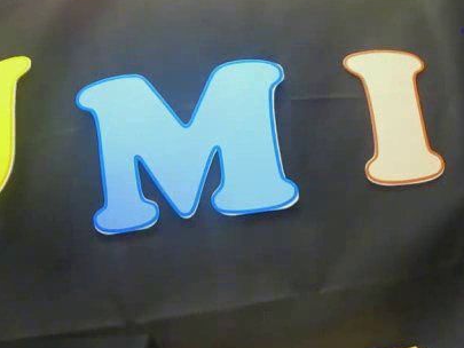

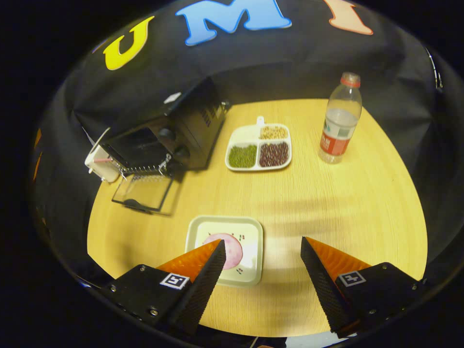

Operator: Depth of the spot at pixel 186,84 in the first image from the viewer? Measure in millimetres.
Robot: 565 millimetres.
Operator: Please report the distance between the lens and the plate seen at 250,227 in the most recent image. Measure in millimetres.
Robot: 258 millimetres.
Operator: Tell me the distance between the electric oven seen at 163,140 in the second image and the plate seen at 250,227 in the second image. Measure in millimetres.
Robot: 247 millimetres.
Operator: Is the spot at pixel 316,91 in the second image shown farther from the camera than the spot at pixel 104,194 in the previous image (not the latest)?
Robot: No.
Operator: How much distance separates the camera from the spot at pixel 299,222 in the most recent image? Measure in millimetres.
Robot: 233 millimetres.
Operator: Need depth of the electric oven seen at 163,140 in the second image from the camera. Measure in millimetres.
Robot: 277 millimetres.
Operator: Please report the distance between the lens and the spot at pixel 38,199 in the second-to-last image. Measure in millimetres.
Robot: 539 millimetres.
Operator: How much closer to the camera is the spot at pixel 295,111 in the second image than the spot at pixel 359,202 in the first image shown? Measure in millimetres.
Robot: 166 millimetres.
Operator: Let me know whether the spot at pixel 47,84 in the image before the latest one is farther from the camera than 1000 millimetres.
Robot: No.
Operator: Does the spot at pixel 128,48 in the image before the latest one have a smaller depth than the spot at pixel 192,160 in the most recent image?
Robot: No.
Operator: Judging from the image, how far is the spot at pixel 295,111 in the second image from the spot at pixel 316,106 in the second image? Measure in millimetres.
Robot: 82 millimetres.
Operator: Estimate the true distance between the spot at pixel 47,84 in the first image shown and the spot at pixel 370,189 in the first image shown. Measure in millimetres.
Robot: 573 millimetres.
